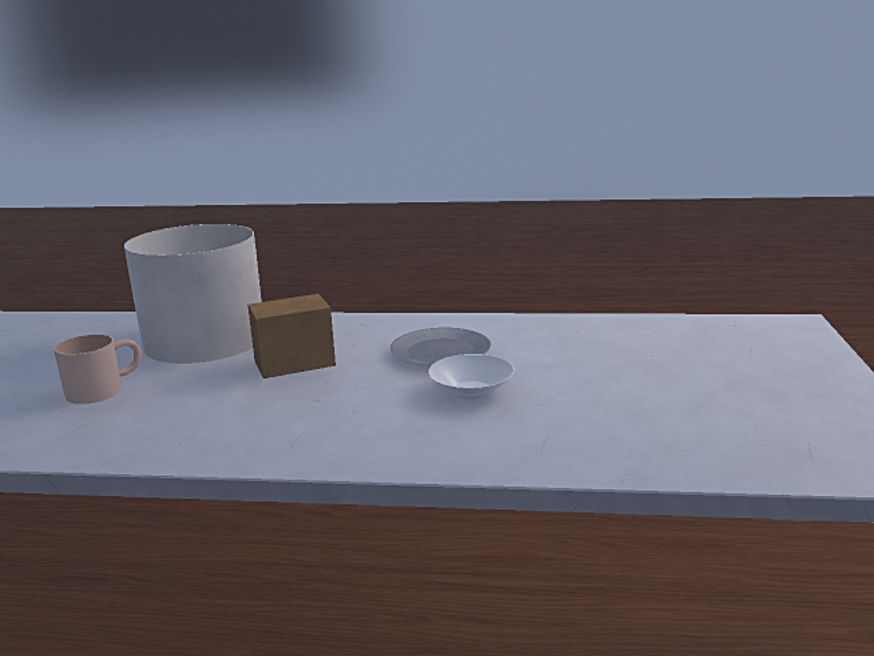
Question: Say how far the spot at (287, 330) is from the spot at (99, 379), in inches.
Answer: About 10 inches

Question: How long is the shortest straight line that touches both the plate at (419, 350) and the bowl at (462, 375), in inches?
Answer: About 1 inch

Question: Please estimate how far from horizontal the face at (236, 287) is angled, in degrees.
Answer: About 90°

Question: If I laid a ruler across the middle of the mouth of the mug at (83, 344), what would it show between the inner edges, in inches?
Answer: About 3 inches

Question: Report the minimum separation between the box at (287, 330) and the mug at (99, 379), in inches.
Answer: About 6 inches

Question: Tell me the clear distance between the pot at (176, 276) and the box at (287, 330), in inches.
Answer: About 2 inches

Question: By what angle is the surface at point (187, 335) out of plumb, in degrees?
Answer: About 1°

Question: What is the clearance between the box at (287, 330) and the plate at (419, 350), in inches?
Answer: About 3 inches

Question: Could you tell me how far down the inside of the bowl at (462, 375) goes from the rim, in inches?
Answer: About 1 inch

